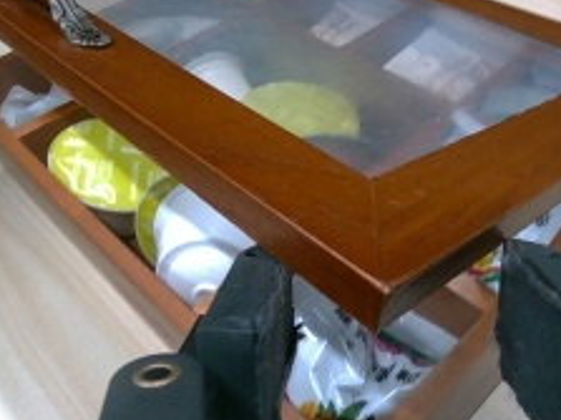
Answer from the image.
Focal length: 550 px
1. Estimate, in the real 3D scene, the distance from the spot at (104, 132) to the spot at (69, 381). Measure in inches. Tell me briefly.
The spot at (69, 381) lies at a distance from the spot at (104, 132) of about 4.0 inches.
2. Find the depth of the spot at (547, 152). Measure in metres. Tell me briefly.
From the lens, the spot at (547, 152) is about 0.125 metres away.
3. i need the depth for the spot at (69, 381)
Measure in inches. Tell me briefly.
The camera is separated from the spot at (69, 381) by 8.3 inches.
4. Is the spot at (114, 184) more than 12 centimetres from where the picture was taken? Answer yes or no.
yes
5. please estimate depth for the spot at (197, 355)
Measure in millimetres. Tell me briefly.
In camera coordinates, the spot at (197, 355) has a depth of 71 millimetres.
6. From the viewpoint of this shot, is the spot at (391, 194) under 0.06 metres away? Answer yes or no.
no
